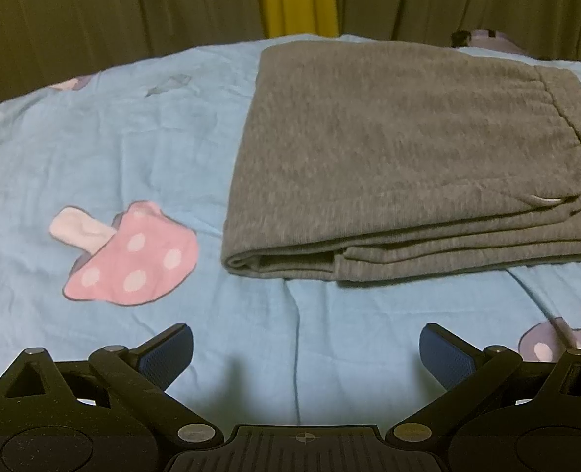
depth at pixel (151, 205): 30 centimetres
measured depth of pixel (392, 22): 108 centimetres
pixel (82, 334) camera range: 23 centimetres
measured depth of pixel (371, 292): 25 centimetres
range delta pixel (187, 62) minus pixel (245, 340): 27 centimetres
